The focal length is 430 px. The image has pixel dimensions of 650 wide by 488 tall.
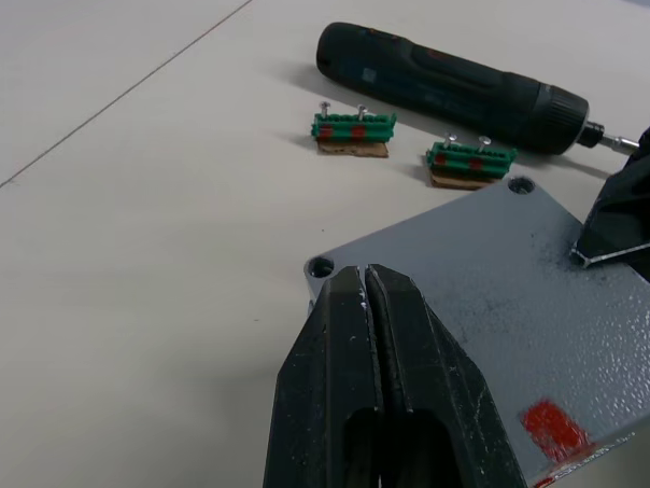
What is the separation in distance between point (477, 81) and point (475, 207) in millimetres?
164

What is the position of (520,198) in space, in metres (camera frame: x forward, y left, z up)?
(0.127, -0.059, 0.014)

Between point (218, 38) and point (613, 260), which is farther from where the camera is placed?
point (218, 38)

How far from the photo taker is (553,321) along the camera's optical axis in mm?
103

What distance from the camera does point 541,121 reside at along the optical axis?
0.253 metres

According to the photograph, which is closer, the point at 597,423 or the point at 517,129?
the point at 597,423

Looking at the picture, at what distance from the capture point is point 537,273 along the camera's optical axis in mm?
112

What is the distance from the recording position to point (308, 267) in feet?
0.390

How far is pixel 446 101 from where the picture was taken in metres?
0.263

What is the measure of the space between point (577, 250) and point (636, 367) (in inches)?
1.25

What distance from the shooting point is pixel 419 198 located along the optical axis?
23.6cm

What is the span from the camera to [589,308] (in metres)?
0.103

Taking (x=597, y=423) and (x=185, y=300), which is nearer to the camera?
(x=597, y=423)

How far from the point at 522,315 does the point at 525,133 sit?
19.1 cm

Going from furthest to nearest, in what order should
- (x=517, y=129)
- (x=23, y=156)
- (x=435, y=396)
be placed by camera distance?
(x=517, y=129) → (x=23, y=156) → (x=435, y=396)

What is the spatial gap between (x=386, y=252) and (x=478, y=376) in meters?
0.060

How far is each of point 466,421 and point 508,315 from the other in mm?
56

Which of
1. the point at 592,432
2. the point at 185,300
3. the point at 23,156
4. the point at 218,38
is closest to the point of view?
the point at 592,432

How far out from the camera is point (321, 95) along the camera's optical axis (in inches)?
11.15

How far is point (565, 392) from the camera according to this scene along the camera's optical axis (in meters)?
0.093

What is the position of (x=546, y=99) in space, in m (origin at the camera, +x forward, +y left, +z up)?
(0.252, -0.132, 0.086)

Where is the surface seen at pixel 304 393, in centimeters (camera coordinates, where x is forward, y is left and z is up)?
(6.1, 0.3, -2.2)

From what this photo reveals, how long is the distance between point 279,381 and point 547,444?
6.2 cm
